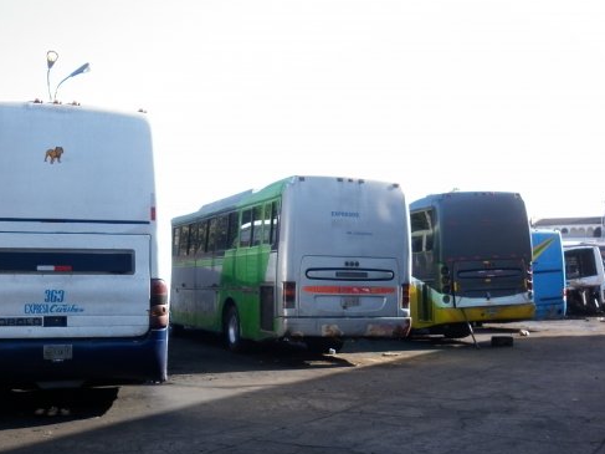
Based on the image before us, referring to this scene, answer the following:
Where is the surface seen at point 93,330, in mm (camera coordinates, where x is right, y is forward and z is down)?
(-2343, 9692, 1158)

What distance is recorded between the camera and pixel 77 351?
9.59m

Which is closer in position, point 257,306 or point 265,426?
point 265,426

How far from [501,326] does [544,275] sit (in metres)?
2.60

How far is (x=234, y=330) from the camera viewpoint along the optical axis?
17.7m

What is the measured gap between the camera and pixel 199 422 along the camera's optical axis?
9.71 metres

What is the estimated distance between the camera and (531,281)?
19579 millimetres

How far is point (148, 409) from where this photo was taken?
10580mm

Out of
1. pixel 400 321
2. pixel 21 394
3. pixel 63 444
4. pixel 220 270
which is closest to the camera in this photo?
pixel 63 444

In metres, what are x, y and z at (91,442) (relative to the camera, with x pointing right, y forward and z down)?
(-2.10, 8.58, 2.14)

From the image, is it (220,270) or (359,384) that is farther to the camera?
(220,270)

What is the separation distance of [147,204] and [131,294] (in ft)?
3.45

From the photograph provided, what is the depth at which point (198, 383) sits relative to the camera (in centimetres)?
1306

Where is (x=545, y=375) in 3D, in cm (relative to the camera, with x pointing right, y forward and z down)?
(388, 1367, 236)

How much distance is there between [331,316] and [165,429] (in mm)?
6046

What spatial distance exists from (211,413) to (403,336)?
6.10 metres

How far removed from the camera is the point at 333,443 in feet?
27.6

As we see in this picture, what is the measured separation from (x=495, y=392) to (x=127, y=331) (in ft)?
16.7

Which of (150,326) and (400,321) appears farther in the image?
(400,321)

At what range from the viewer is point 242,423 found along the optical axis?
9.62 metres

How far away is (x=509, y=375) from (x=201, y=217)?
929 cm

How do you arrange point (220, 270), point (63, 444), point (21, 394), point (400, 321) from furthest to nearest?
point (220, 270) > point (400, 321) > point (21, 394) > point (63, 444)

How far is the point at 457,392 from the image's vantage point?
38.6 ft
